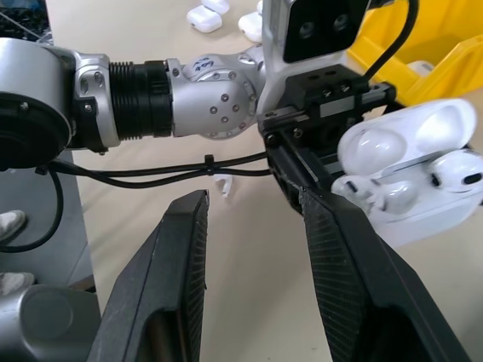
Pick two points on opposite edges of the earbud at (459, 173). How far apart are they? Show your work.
Physical span ≈ 1.4 cm
Edge pixels: (457, 150), (462, 192)
Span in the image = √((462 − 457)² + (192 − 150)²) = 42 px
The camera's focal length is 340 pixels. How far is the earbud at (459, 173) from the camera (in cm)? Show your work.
Depth = focal length × physical span / span in the image = 340 × 1.4 / 42 = 11.3 cm
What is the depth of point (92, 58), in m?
0.215
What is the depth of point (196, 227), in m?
0.076
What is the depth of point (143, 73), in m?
0.221
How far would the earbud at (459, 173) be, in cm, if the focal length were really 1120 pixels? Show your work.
Depth = focal length × physical span / span in the image = 1120 × 1.4 / 42 = 37.3 cm
